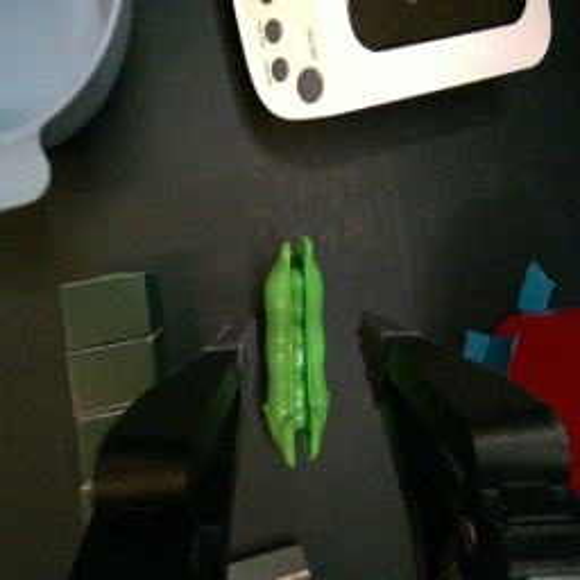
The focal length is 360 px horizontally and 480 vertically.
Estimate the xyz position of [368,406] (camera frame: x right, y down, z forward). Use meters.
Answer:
(0.047, 0.055, 0.219)

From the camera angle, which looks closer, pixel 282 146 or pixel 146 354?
pixel 146 354

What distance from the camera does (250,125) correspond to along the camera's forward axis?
7.82 inches

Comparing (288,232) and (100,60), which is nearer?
(100,60)

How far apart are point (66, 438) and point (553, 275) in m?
0.318

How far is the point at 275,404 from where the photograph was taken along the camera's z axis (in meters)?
0.179

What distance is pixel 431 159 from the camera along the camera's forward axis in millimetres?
227

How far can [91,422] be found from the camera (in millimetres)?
149

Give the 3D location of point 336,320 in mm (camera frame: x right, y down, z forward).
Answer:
(27, 14, 213)

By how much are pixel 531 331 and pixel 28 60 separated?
0.960ft

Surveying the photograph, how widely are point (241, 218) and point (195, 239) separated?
0.085ft

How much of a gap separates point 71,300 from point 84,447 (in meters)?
0.047

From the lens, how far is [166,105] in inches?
7.40

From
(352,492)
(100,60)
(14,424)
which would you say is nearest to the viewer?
(100,60)

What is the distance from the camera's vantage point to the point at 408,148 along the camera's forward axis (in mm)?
223

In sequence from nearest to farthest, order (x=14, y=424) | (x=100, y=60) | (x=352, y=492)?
(x=100, y=60), (x=14, y=424), (x=352, y=492)

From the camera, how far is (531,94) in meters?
0.244

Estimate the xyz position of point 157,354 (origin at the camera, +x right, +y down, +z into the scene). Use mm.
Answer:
(-61, 23, 162)

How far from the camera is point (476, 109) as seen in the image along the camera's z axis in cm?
23.4

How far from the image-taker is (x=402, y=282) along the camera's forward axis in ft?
0.733

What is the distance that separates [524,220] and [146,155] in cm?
24.7

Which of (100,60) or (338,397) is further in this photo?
(338,397)

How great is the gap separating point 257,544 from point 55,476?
0.361 ft
